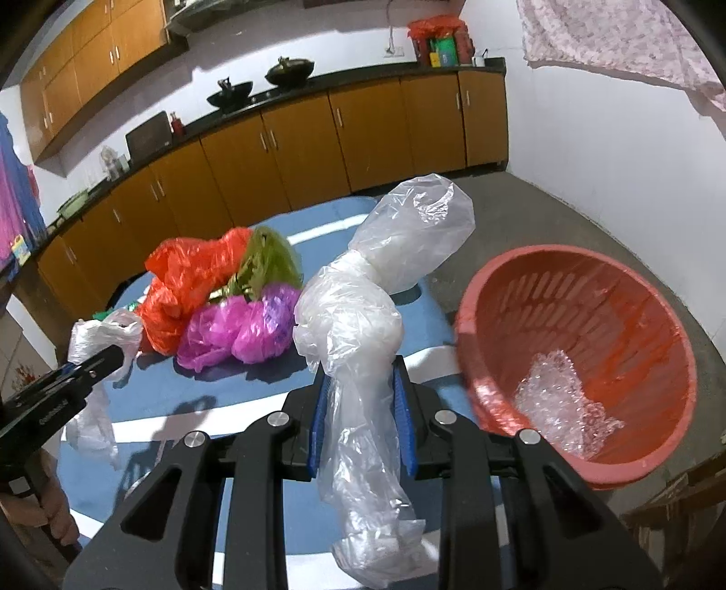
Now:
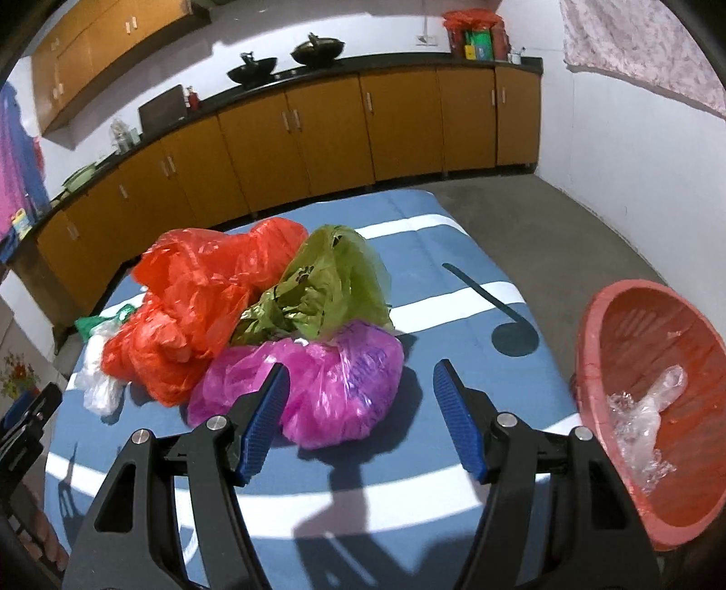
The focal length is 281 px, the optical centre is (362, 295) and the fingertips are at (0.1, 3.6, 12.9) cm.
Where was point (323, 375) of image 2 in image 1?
[253, 313]
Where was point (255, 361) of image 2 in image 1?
[217, 310]
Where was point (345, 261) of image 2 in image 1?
[268, 249]
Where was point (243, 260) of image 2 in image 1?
[217, 257]
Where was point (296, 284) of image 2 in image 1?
[247, 268]
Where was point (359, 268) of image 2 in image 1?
[280, 252]
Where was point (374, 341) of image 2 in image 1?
[283, 291]
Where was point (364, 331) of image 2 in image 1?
[278, 286]
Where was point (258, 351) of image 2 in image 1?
[218, 304]
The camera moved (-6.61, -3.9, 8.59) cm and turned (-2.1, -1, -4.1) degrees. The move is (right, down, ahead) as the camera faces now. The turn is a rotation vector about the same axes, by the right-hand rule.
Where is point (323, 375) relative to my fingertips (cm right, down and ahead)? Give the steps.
Same point in image 1: (253, 313)
Lens distortion: small
With the camera's turn undone = (253, 313) rotated by (2.1, 1, 4.1) degrees = (258, 295)
Disparity in y = 295 - 375 = -80 px
Pixels from centre = 295 - 295 = 0 px
Depth = (focal length * move down - pixels from centre * move ahead) / disparity = (281 * (-3.9) - 0 * 8.59) / (-80) = (-1095.9 - 0) / (-80) = -1095.9 / (-80) = 13.7 cm
Right of the camera: about -2.0 cm
Down from the camera: about 4.1 cm
From the fingertips = (right, down, depth) - fingertips = (-2.0, 4.1, 13.7) - (0.1, 3.6, 12.9) = (-2.1, 0.5, 0.8) cm
Between the fingers? maybe
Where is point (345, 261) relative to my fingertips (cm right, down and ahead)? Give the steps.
Same point in image 1: (268, 249)
Lens distortion: too large to triangulate
Depth by eye: about 14.3 cm
Right of the camera = (x - centre x) * depth / focal length = (345 - 362) * 14.3 / 281 = -0.9 cm
Down from the camera = (y - centre y) * depth / focal length = (261 - 295) * 14.3 / 281 = -1.7 cm
From the fingertips = (right, down, depth) - fingertips = (-0.9, -1.7, 14.3) - (0.1, 3.6, 12.9) = (-1.0, -5.3, 1.4) cm
Between the fingers? no
